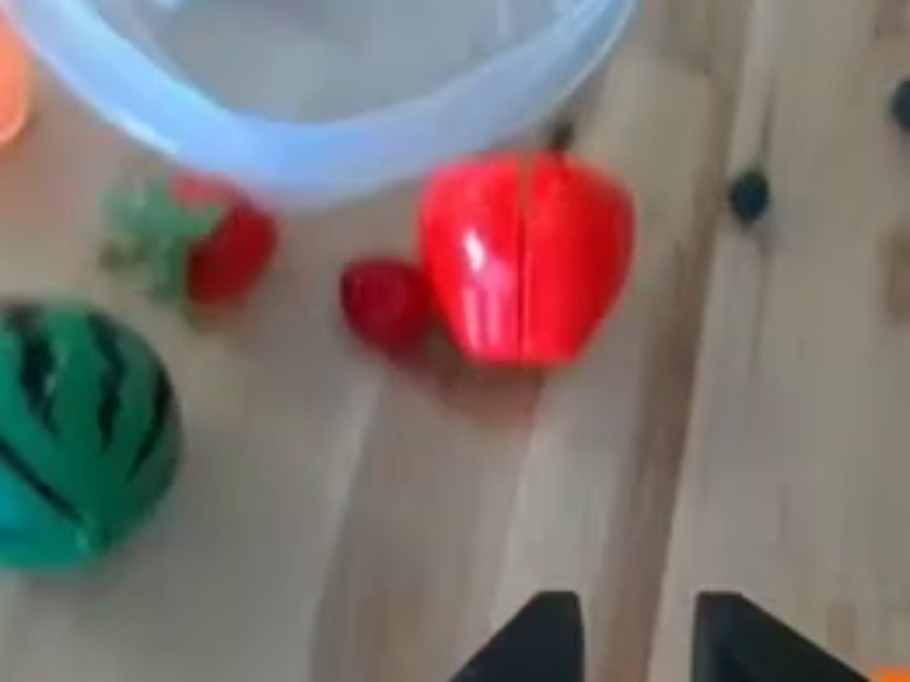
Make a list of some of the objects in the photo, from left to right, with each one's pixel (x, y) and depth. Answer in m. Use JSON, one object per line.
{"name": "toy strawberry", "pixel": [187, 239], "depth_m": 0.286}
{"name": "red plastic piece", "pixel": [229, 264], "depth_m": 0.295}
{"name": "red plastic piece", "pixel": [386, 302], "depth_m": 0.303}
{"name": "red plastic piece", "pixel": [523, 257], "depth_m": 0.286}
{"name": "dark blue berry", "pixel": [747, 194], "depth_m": 0.349}

